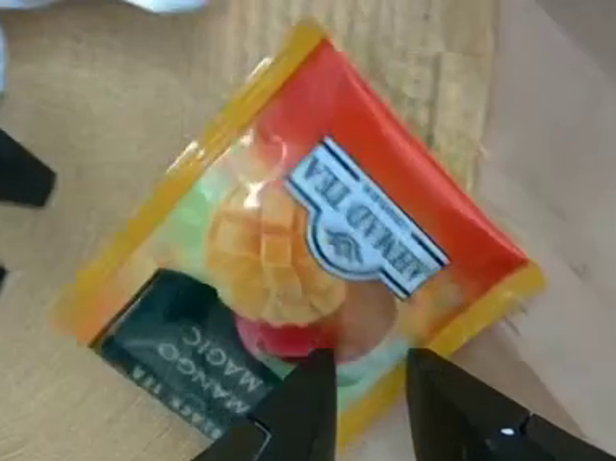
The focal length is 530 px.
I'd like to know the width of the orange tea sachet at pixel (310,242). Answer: 7.4 centimeters.
